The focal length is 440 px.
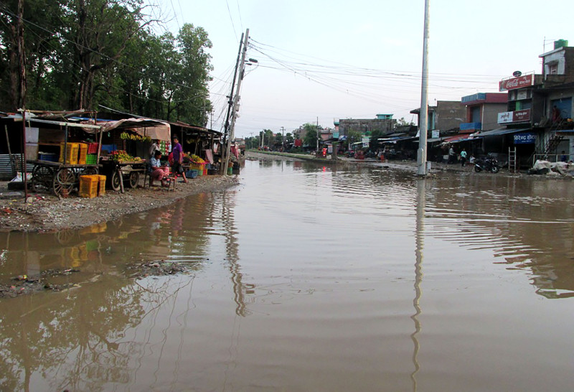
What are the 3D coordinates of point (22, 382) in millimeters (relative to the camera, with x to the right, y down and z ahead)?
(-1835, 1292, 3064)

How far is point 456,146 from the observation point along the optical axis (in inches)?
1636

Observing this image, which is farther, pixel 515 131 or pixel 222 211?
pixel 515 131

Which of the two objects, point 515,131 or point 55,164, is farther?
point 515,131

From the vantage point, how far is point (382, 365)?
3381 millimetres

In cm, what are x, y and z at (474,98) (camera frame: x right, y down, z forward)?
(1721, -898, 4050)

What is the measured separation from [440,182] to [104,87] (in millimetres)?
21769

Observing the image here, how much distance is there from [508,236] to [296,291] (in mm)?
5264

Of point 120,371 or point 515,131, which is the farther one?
point 515,131

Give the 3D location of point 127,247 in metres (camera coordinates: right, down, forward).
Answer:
(-2.50, 0.80, 6.93)

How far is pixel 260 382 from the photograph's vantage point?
310 centimetres

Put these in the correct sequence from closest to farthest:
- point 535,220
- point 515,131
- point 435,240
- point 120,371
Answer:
1. point 120,371
2. point 435,240
3. point 535,220
4. point 515,131

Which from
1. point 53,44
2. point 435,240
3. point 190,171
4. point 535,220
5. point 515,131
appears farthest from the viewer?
point 515,131

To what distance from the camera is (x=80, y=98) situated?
22.7 m

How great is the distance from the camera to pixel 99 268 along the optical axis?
575cm

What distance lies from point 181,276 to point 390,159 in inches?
1907

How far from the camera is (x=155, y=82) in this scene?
127 feet

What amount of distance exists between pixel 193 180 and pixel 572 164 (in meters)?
21.8

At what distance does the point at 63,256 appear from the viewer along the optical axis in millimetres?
6250

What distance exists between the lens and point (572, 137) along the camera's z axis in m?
28.0

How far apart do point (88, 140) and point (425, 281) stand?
1164cm

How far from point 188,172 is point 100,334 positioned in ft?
53.5

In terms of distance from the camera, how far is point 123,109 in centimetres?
3581
